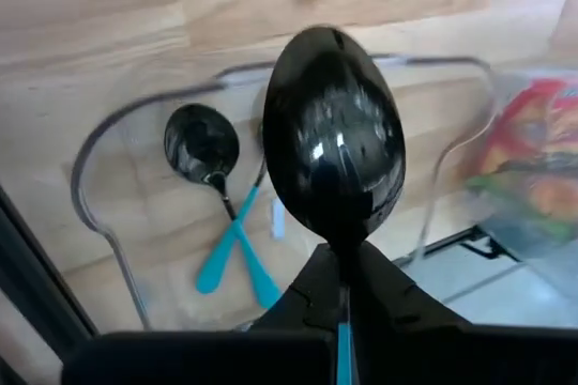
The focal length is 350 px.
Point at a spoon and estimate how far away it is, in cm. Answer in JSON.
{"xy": [334, 144], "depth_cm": 9.4}
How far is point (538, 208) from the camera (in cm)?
29.2
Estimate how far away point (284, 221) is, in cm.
27.3
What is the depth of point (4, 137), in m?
0.174
